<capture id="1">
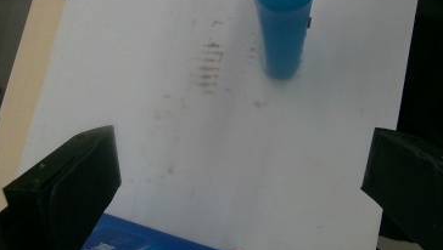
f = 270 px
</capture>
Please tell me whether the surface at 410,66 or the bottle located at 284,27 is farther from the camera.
The surface at 410,66 lies farther out.
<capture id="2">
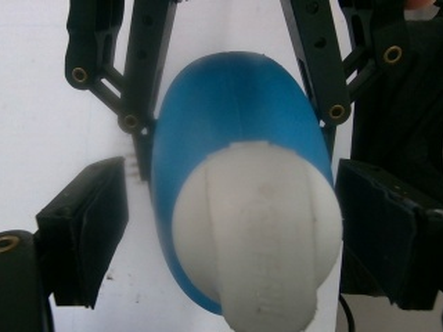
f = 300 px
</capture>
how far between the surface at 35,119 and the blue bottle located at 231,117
Somewhere around 361 millimeters.
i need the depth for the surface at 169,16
I'd say 76 millimeters.
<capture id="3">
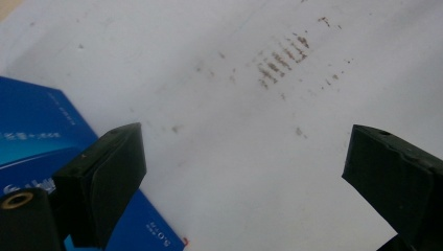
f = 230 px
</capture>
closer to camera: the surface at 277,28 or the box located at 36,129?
Should be the box located at 36,129.
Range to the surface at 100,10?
Looks like 274 millimeters.
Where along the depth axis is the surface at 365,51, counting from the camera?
Roughly 256 millimeters.
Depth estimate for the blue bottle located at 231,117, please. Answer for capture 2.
About 76 millimeters.
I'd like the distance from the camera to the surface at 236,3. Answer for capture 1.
Its depth is about 368 millimeters.
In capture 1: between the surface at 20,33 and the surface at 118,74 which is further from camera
The surface at 20,33 is further away.
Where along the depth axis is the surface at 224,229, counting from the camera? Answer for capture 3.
The camera is 268 millimeters from the surface at 224,229.
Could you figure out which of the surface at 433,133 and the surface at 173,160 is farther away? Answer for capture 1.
Probably the surface at 433,133.
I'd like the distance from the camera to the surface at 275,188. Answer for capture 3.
Depth: 264 millimeters.
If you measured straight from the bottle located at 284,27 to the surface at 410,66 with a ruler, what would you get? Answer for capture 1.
Roughly 316 millimeters.
